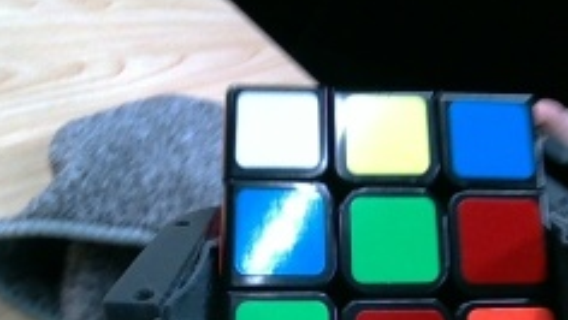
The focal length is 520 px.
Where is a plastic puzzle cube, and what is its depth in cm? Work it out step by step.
Location: (388, 316)
Opposite edges: (221, 248), (544, 259)
Apparent size = sqrt((544 - 221)**2 + (259 - 248)**2) = 323 px
Actual size ~ 5.7 cm
Distance = focal length * actual size / apparent size = 520 * 5.7 / 323 = 9.2 cm
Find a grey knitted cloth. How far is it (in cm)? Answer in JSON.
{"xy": [133, 155], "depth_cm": 20.0}
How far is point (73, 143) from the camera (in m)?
0.192
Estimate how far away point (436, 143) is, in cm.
9.4
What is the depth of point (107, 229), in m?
0.175
